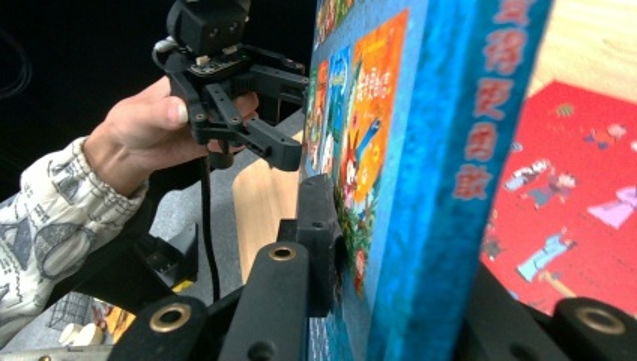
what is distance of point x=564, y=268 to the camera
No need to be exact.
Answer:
approx. 17 cm
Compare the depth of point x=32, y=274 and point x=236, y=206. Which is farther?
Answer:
point x=236, y=206
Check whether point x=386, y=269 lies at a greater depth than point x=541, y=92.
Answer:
no
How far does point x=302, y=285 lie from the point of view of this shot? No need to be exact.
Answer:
approx. 6 cm
